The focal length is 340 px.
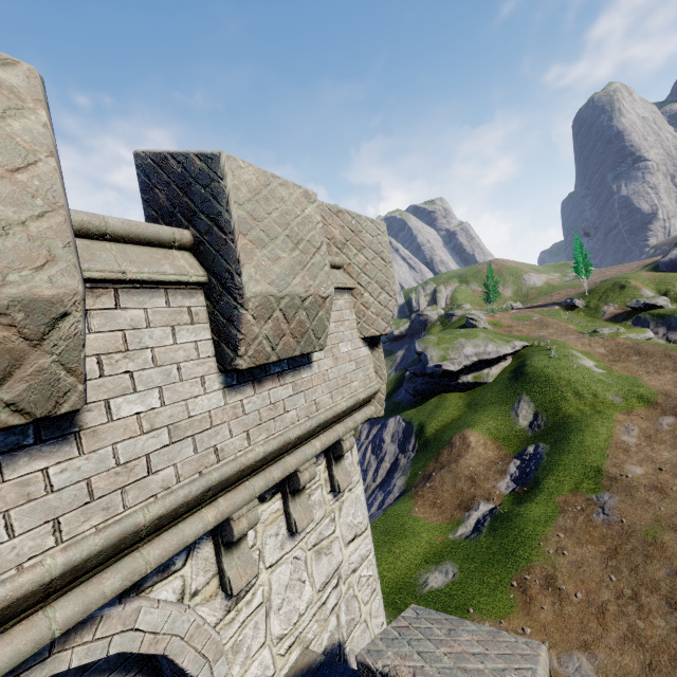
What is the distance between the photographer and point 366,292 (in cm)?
536

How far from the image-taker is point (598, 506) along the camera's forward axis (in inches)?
811

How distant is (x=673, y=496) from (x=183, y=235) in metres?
28.2

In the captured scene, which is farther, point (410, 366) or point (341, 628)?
point (410, 366)

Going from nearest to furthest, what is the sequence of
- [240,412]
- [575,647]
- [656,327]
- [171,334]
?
[171,334] → [240,412] → [575,647] → [656,327]

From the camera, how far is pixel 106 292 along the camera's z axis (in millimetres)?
2340

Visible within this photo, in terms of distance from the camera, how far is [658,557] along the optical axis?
54.6 ft

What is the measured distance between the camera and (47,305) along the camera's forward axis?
1655 millimetres

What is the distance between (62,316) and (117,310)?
0.69m

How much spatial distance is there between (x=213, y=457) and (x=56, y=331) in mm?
1605

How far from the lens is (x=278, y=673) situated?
12.4ft

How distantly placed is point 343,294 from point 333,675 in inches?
181

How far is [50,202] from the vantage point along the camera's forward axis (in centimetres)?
170

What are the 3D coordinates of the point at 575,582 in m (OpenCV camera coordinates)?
(12.03, 12.35, 17.14)

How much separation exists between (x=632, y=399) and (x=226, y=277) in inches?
1466

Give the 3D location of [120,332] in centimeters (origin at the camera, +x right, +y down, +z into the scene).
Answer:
(-154, -4, 238)

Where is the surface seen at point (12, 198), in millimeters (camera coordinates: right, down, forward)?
(-1517, -651, 1573)

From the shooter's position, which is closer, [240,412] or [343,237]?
[240,412]

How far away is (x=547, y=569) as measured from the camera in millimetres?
18219

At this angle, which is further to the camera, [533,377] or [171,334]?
[533,377]

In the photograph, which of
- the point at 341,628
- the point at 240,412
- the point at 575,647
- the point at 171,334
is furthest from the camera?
the point at 575,647

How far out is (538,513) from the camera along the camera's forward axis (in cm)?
2162

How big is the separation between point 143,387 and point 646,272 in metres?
75.1
